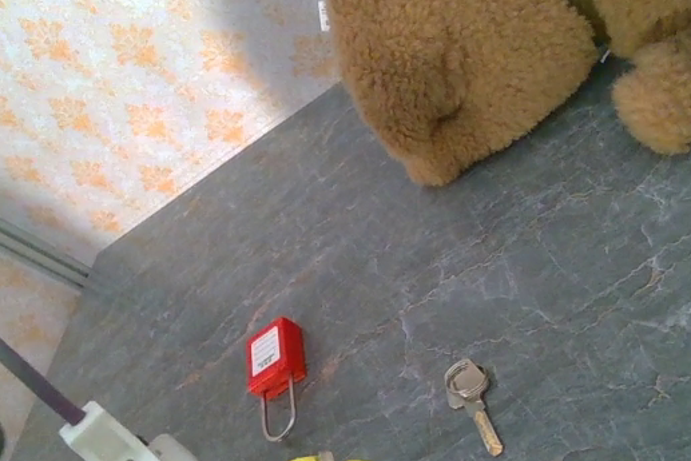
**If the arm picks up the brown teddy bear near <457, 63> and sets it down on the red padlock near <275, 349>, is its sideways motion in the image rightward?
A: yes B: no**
B

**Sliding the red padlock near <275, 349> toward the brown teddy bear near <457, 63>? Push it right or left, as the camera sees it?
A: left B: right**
B

